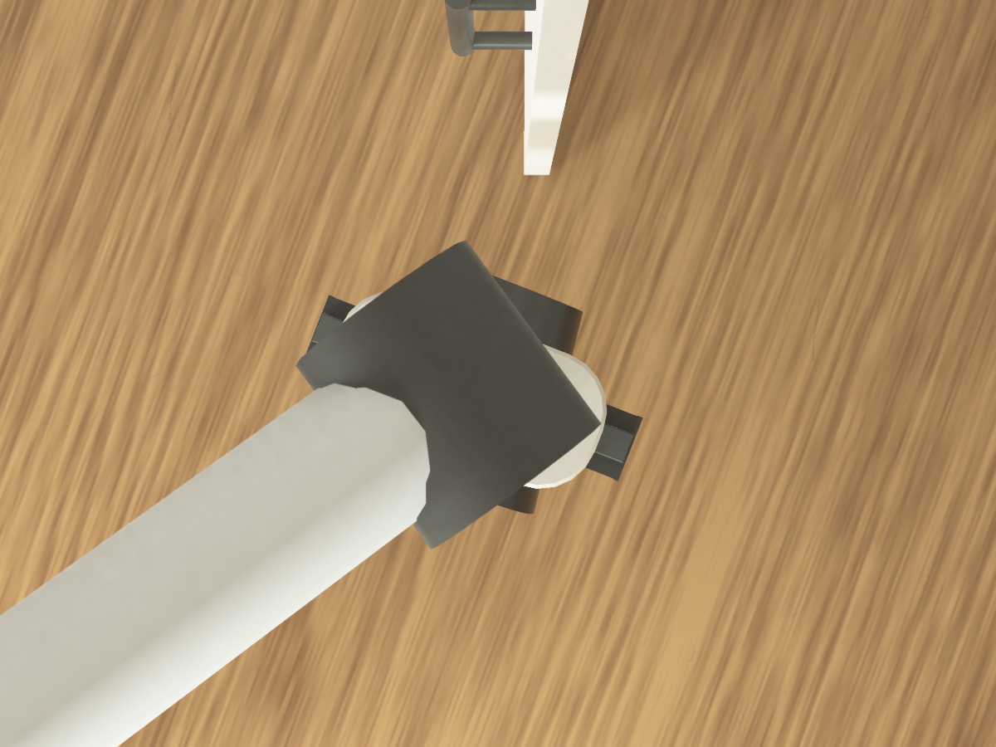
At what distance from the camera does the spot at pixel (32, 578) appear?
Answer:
~1.23 m
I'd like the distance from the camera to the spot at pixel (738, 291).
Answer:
~1.24 m
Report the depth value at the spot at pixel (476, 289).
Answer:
~0.68 m
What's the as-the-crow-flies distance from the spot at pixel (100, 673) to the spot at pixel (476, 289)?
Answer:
~0.16 m
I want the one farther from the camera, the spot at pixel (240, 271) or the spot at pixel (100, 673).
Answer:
The spot at pixel (240, 271)
